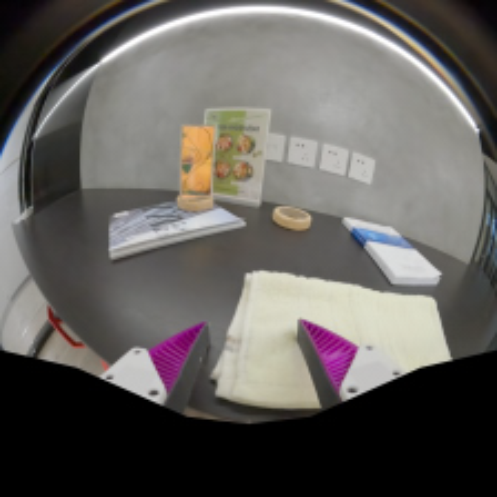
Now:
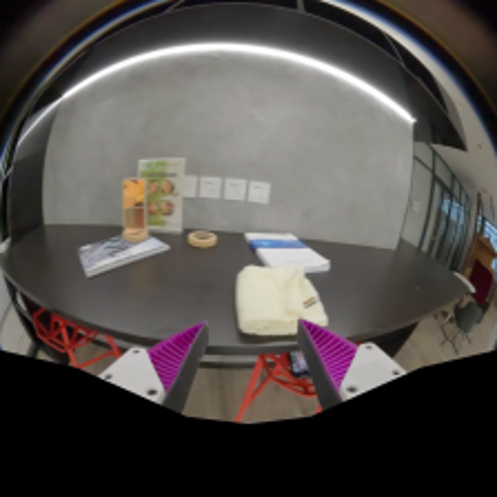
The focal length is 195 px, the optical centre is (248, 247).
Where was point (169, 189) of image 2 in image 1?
[248, 147]
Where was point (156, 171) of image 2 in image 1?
[230, 123]
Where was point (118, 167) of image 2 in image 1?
[177, 120]
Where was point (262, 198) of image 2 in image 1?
[365, 176]
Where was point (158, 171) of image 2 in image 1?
[233, 123]
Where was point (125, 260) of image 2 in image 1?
[175, 237]
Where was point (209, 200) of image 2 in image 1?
[300, 169]
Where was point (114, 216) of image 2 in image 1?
[168, 179]
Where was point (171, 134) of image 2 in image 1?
[250, 83]
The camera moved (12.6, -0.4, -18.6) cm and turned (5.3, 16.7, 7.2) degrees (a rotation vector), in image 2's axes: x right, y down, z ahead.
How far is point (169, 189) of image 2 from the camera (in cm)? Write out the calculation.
Same point in image 1: (248, 147)
Lens distortion: too large to triangulate
Depth by eye ≈ 69.9 cm
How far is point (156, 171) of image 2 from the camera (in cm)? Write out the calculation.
Same point in image 1: (230, 123)
Lens distortion: too large to triangulate
Depth by eye ≈ 66.8 cm
